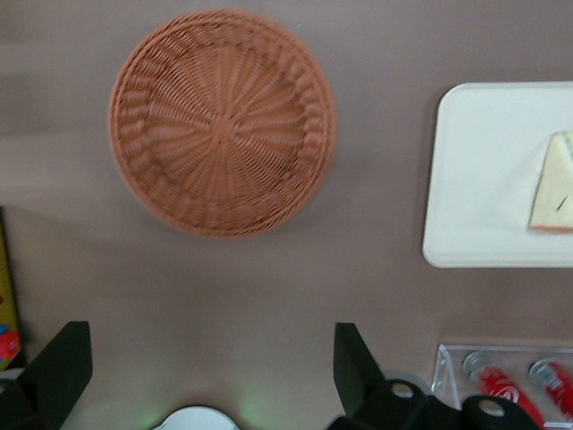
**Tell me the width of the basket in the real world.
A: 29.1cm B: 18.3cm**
A

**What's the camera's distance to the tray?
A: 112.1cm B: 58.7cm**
B

